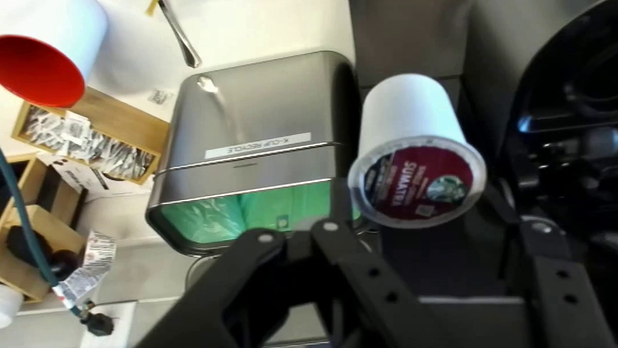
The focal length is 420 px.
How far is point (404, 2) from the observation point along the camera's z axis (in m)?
0.402

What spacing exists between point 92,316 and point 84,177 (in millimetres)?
242

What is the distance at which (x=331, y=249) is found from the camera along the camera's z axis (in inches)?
4.43

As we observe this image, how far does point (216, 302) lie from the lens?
0.308 ft

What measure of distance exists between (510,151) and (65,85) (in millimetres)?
454

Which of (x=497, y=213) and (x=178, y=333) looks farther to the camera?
(x=497, y=213)

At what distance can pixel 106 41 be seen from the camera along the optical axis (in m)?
0.534

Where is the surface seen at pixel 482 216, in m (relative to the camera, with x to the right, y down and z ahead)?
(0.062, 0.015, 0.147)

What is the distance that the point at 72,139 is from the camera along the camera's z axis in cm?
56.9

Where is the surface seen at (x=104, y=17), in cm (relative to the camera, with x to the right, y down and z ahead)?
(-24.0, -18.4, 50.4)

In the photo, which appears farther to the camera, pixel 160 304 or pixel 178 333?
pixel 160 304

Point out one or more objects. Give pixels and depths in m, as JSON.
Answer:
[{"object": "dark red foil lid", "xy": [419, 182], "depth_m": 0.152}]

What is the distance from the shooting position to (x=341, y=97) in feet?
1.602

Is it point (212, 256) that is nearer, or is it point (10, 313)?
point (212, 256)

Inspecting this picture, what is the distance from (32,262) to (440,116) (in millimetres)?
668

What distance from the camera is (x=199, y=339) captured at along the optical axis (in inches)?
3.32

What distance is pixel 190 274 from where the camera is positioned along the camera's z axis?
1.723ft

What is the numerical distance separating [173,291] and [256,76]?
0.355 metres
